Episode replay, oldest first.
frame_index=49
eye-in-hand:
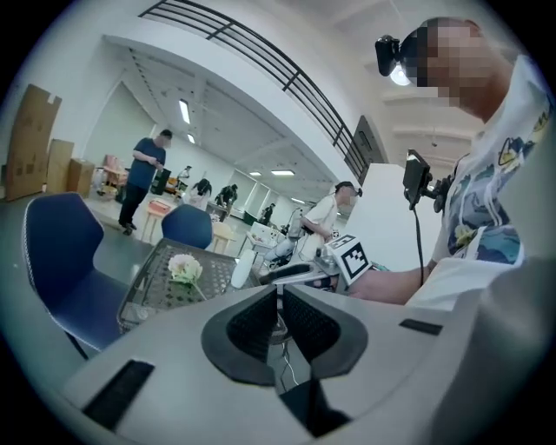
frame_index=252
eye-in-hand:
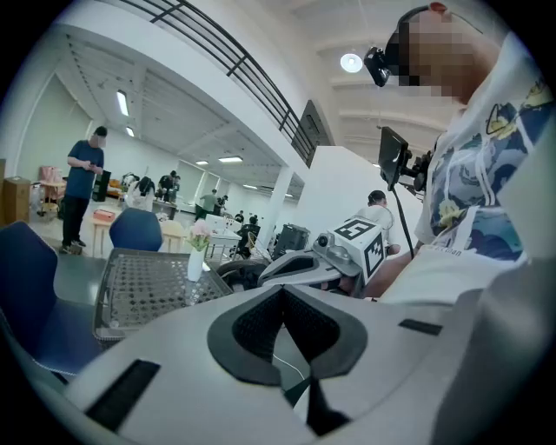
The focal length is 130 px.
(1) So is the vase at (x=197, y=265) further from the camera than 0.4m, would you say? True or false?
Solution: True
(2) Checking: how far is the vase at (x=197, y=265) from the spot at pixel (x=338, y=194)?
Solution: 3.55m
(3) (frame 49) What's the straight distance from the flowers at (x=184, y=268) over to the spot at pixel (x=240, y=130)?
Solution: 3.68m
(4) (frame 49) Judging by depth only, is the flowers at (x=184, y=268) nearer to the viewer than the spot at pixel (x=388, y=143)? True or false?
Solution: True
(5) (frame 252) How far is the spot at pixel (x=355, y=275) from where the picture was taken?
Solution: 0.15m
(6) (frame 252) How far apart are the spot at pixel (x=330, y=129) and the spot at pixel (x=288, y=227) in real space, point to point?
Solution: 4.13m
